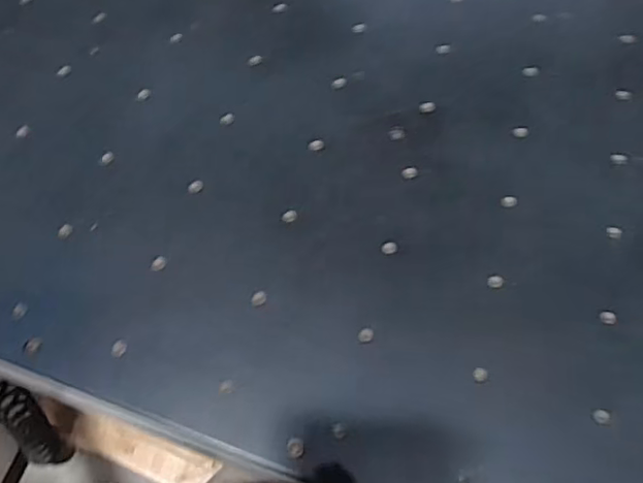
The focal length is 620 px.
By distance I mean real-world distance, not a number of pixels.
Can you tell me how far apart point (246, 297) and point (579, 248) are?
263mm

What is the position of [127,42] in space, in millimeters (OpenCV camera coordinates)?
(-186, -191, 566)

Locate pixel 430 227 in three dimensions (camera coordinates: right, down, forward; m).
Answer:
(0.084, -0.012, 0.512)

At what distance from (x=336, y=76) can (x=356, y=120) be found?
0.050 metres

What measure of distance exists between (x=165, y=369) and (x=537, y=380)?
261 mm

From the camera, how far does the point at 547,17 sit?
633 millimetres

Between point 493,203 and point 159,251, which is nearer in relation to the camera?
point 159,251

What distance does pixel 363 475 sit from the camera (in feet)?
1.391

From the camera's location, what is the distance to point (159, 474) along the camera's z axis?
1.133 metres

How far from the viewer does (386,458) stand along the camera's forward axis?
42.9 cm

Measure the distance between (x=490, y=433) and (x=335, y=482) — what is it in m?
0.110

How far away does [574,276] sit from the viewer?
51.0 cm

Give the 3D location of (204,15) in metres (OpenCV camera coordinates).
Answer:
(-0.115, -0.222, 0.588)

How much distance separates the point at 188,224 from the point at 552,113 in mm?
343

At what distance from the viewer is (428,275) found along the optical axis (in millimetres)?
495

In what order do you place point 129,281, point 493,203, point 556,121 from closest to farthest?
point 129,281 < point 493,203 < point 556,121

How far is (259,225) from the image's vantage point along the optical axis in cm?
49.8

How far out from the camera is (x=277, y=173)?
20.43 inches

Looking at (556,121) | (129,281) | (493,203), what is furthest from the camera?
(556,121)

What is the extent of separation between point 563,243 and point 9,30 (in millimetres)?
534

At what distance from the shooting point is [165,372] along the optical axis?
43.8cm

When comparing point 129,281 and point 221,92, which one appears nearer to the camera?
point 129,281

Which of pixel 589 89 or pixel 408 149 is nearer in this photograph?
pixel 408 149
